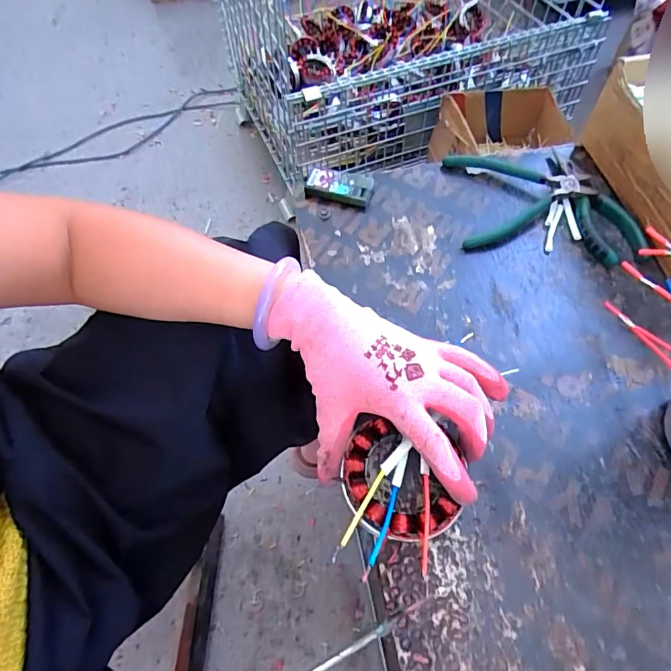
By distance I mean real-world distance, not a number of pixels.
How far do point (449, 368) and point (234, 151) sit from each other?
129.3cm

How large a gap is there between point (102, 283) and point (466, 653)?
1.151 ft

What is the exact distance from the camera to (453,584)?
0.304m

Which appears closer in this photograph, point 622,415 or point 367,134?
point 622,415

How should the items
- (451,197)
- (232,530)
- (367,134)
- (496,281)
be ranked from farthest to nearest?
1. (367,134)
2. (232,530)
3. (451,197)
4. (496,281)

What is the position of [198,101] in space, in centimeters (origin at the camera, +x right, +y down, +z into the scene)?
(-45.3, -77.4, 152.2)

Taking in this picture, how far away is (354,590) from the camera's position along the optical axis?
30.79 inches

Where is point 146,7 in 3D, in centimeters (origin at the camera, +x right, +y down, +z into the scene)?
(-74.4, -128.9, 181.4)

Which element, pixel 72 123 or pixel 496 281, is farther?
pixel 72 123

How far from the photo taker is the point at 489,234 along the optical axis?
1.480 feet

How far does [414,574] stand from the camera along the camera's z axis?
0.306m

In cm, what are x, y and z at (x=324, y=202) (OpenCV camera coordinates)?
(-1.1, -13.8, 47.5)

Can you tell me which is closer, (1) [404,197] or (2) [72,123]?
(1) [404,197]

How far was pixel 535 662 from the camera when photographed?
28.3cm

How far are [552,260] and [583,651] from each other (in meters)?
0.319

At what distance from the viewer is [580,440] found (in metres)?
0.353

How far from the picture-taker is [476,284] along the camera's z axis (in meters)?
0.421

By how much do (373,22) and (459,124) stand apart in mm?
606

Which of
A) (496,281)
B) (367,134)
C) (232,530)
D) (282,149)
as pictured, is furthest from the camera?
(282,149)

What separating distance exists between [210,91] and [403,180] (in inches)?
52.00

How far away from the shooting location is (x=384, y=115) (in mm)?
1026

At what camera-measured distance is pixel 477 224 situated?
45.6cm

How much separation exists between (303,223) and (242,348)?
0.149 meters
